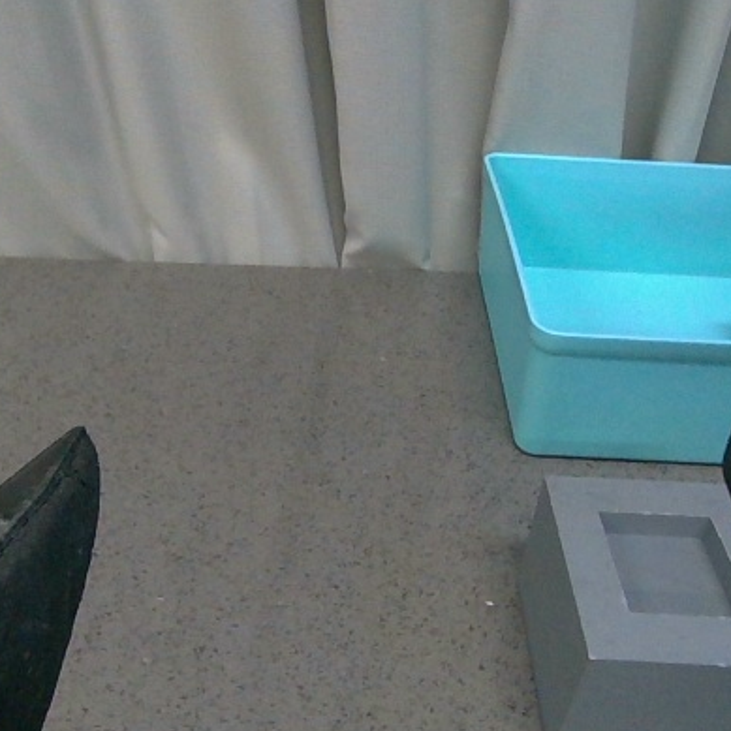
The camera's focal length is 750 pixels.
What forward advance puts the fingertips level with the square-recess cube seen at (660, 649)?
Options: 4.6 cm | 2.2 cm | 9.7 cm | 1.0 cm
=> 9.7 cm
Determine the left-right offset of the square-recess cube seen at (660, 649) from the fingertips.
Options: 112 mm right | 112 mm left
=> 112 mm right
